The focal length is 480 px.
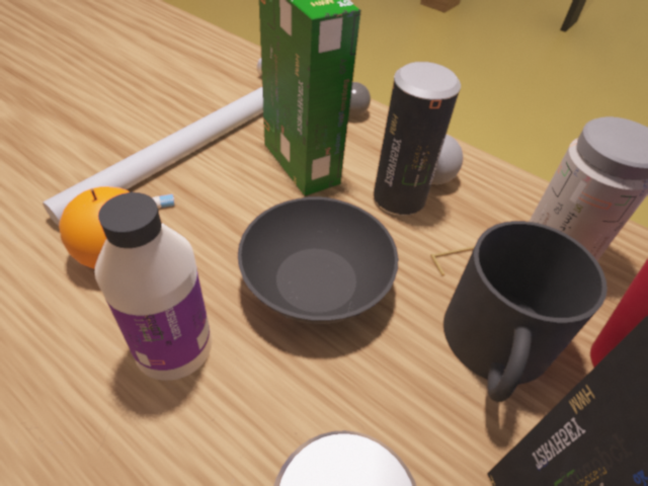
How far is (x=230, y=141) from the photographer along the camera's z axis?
528 mm

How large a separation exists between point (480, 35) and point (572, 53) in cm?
40.8

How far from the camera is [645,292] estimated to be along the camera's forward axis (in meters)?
0.30

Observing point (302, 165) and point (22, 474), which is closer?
point (22, 474)

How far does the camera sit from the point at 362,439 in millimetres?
286

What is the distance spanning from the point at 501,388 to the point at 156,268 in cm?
21.7

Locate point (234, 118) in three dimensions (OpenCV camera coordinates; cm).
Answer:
(-9.8, -13.6, 52.5)

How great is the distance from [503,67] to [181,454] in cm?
208.7

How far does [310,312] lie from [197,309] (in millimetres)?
100

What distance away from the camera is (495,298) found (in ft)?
0.99

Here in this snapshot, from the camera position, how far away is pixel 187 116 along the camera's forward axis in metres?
0.55

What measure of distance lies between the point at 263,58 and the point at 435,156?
0.18 metres

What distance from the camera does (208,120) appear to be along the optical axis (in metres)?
0.51

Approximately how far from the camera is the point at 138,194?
263mm

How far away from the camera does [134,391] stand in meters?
0.33

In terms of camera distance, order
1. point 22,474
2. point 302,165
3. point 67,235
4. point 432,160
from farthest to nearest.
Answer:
point 302,165 → point 432,160 → point 67,235 → point 22,474

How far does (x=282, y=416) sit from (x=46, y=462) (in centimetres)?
14.9

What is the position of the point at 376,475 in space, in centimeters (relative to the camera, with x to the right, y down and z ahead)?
(3.0, 13.2, 27.3)

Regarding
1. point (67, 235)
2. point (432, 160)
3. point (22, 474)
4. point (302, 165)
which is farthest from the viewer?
point (302, 165)

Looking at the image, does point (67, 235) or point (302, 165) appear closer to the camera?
point (67, 235)

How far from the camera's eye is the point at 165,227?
277 millimetres

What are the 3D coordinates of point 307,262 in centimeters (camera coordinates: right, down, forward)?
(-1.4, 1.7, 41.4)

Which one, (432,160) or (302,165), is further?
(302,165)
